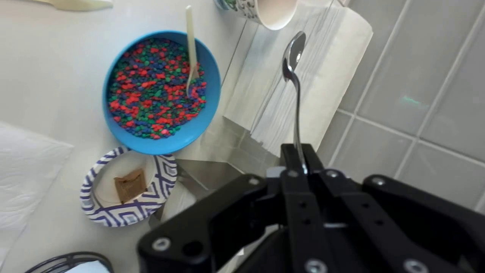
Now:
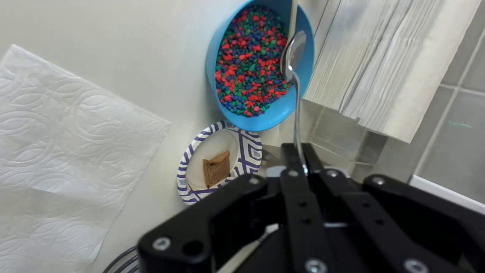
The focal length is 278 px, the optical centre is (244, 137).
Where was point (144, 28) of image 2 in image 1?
[33, 60]
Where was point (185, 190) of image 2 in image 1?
[91, 209]
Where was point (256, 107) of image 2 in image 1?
[164, 130]
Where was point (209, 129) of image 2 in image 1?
[112, 153]
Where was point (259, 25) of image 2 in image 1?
[159, 56]
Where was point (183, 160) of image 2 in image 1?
[85, 183]
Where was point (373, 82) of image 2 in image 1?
[275, 109]
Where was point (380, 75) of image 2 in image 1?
[281, 104]
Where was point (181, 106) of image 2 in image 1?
[84, 130]
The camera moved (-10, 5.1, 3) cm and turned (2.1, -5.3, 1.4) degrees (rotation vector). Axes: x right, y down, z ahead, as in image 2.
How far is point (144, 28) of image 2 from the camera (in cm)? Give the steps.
Match in image 1: (33, 60)
Lens distortion: small
Without the rotation = (33, 60) rotated by (-2.1, 5.3, -1.4) degrees = (71, 80)
Shift in x = 71 − 144 = -73 px
Pixels from centre = 71 − 244 = -173 px
Depth = (focal length × move right − pixels from centre × move ahead) / shift = (278 × (-10) − (-173) × 3) / (-73) = (-2780 − (-519)) / (-73) = -2261 / (-73) = 31.0 cm
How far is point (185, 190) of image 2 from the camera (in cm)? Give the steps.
Match in image 1: (91, 209)
Lens distortion: small
Without the rotation = (91, 209) rotated by (-2.1, 5.3, -1.4) degrees = (123, 220)
Shift in x = 123 − 185 = -62 px
Pixels from centre = 123 − 244 = -121 px
Depth = (focal length × move right − pixels from centre × move ahead) / shift = (278 × (-10) − (-121) × 3) / (-62) = (-2780 − (-363)) / (-62) = -2417 / (-62) = 39.0 cm
